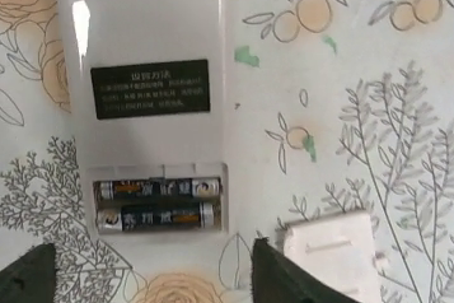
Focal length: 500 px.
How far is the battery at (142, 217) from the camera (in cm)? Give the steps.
Actual size: about 4.2 cm
Edges: (97, 220), (213, 214)
Size in pixels = sqrt((213 - 97)^2 + (220 - 214)^2) = 116 px
Depth = focal length * actual size / size in pixels = 500 * 4.2 / 116 = 18.1 cm
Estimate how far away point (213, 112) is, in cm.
16.0
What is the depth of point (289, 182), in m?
0.19
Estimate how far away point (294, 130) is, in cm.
18.0
